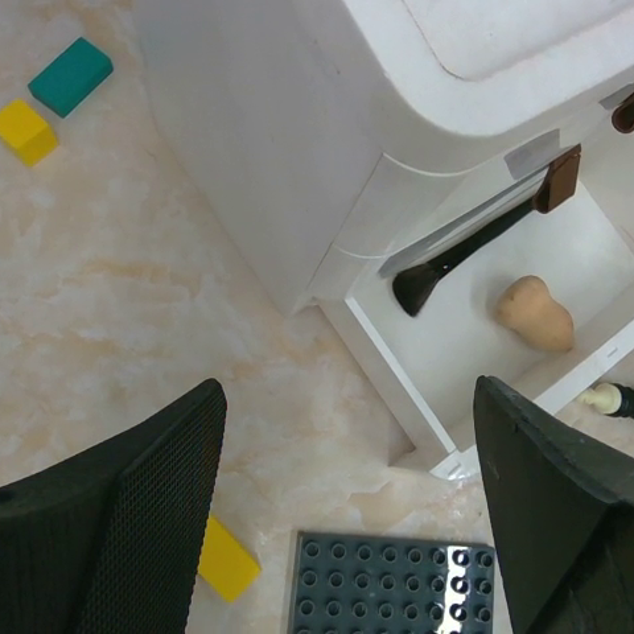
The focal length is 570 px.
Query: in the photo, does the drawer at <625, 251> have to go down or up to get to the green brick at <77, 71>?
Result: Up
Query: relative to the green brick at <77, 71>, is the drawer at <625, 251> left or right in the picture?
Result: Right
Query: Is the width of the green brick at <77, 71> shorter than 1 cm?
Result: No
